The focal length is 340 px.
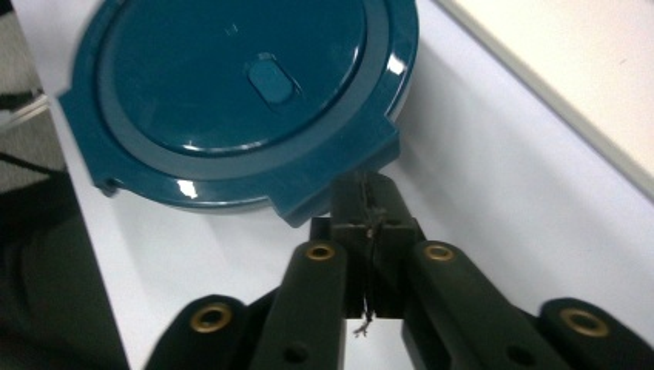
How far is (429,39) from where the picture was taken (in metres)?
0.206

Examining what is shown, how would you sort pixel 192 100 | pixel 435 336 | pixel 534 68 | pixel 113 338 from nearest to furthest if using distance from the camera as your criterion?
pixel 435 336 < pixel 192 100 < pixel 534 68 < pixel 113 338

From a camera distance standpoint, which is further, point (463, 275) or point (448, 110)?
point (448, 110)

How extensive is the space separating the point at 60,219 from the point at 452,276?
33.1 centimetres

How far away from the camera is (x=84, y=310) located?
238 mm

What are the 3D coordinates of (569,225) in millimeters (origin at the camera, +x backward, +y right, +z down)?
(-159, 116, 20)

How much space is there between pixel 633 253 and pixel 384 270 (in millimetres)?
146

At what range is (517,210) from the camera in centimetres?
16.5

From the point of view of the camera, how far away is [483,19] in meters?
0.191

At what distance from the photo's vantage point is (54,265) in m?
0.257

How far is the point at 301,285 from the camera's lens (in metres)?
0.062

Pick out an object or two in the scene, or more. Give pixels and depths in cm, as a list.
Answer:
- teal lid (232, 93): 12.6 cm

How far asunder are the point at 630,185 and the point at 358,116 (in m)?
0.145

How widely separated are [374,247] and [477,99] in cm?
14.7

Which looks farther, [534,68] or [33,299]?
[33,299]

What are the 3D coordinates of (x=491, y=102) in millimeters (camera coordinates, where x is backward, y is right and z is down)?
(-186, 92, -46)

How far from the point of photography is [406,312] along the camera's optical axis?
76 millimetres

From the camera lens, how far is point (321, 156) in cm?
10.7
